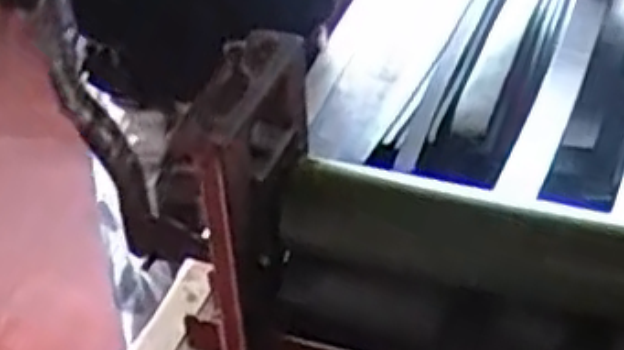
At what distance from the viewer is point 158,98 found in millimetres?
1111

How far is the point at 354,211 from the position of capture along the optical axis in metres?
0.747

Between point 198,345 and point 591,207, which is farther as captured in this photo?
point 198,345

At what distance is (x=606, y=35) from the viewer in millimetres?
1120

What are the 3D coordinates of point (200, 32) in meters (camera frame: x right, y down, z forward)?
(-0.110, -0.141, 1.072)

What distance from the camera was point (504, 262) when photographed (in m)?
0.707

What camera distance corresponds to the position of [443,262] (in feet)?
2.399

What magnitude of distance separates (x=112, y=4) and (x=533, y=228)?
564mm

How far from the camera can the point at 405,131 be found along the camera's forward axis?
3.520ft

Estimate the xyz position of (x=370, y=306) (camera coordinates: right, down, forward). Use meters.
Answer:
(0.043, 0.097, 0.778)

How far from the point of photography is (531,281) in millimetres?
704

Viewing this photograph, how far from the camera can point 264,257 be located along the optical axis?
773 mm

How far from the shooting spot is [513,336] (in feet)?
2.406

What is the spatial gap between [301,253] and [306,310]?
4.8cm

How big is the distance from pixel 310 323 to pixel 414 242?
0.396 ft

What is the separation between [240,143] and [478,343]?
21.9 cm

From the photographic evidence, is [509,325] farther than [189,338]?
No

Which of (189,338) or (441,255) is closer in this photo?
(441,255)

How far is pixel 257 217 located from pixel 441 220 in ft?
0.427

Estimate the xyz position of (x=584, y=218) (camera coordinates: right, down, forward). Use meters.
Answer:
(0.181, 0.029, 0.701)

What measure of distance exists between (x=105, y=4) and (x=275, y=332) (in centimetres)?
43.4
